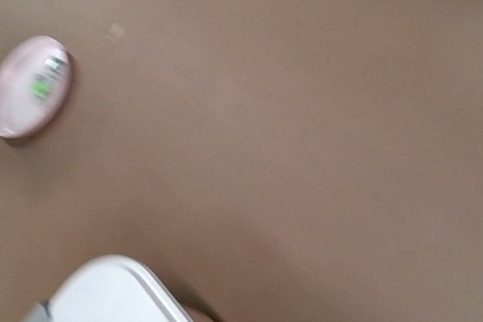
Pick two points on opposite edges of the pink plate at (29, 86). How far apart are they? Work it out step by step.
Actual span ≈ 18.3 cm
Opposite edges: (4, 136), (52, 40)
Span in the image = sqrt((52 - 4)^2 + (136 - 40)^2) = 107 px
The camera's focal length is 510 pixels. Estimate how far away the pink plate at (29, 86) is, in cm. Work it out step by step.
Distance = focal length * actual span / span in the image = 510 * 18.3 / 107 = 87.2 cm
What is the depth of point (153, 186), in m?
0.635
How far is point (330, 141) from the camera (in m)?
0.527
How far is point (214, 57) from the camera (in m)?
0.664
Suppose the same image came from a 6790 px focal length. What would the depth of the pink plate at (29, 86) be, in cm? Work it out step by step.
Distance = focal length * actual span / span in the image = 6790 * 18.3 / 107 = 1161.3 cm
